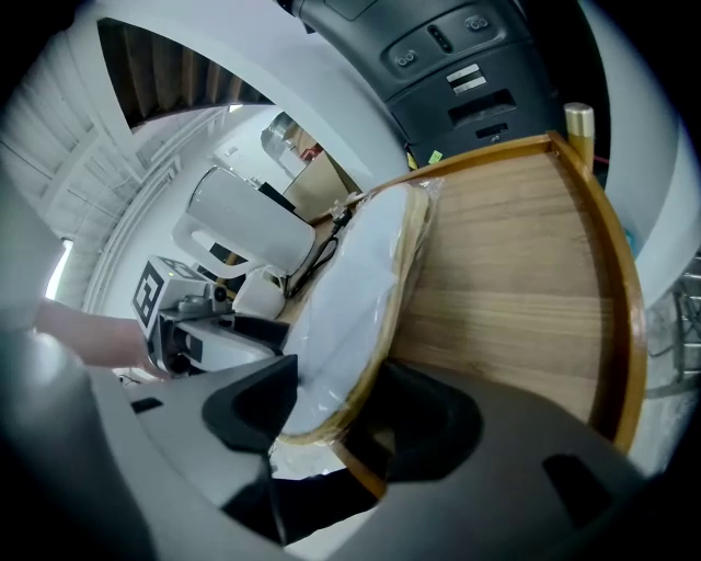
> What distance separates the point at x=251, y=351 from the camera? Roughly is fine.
0.10m
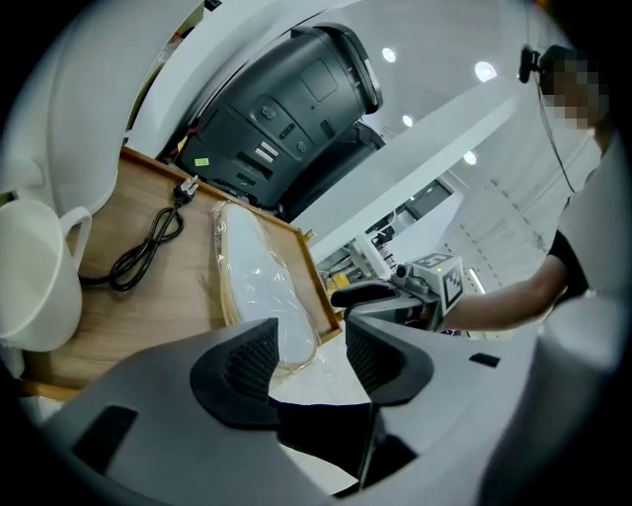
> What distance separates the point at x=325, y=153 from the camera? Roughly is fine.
1.00m
